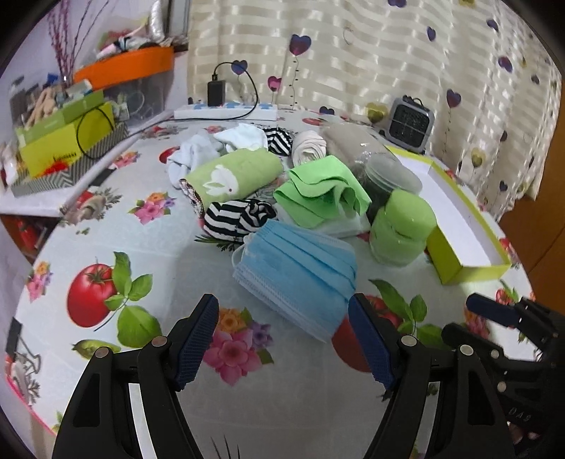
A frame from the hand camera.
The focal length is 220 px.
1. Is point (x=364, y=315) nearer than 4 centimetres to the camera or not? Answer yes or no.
No
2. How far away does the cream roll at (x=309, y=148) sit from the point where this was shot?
It's roughly 26.4 centimetres from the lens.
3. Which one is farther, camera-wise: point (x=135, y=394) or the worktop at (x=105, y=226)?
Probably the worktop at (x=105, y=226).
